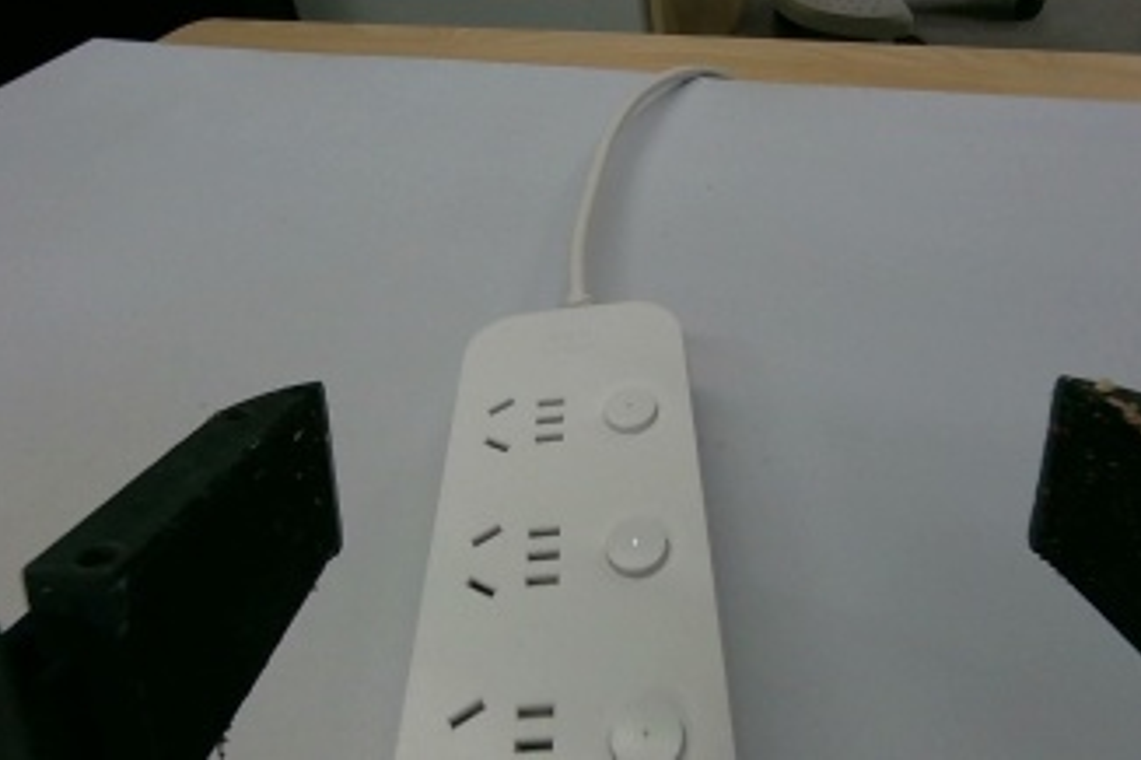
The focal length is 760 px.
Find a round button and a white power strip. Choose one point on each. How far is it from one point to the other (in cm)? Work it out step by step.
Round button: at (638, 541), depth ≈ 17.5 cm
White power strip: at (568, 639), depth ≈ 16.3 cm
Gap across the image ≈ 2.4 cm
Depth gap = 17.5 - 16.3 = 1.2 cm
Total distance = √(gap across the image² + depth gap²) = √(2.4² + 1.2²) = 2.7 cm
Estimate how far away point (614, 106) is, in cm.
40.0
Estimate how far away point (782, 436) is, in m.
0.23
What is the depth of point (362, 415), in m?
0.26
